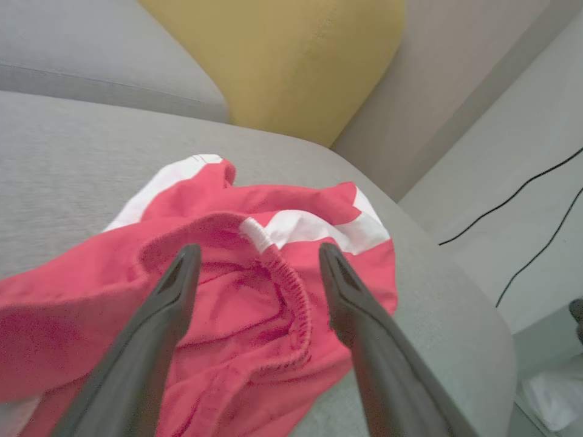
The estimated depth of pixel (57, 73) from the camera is 14 in.
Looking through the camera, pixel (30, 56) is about 13 in away.
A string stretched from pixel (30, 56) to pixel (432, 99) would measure 29 in.
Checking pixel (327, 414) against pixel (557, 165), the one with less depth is pixel (327, 414).
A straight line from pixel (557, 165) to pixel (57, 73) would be 39 in long.
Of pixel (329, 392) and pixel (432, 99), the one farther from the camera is pixel (432, 99).
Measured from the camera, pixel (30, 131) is 8 in away.
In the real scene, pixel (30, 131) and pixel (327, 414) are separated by 11 in, point to point.
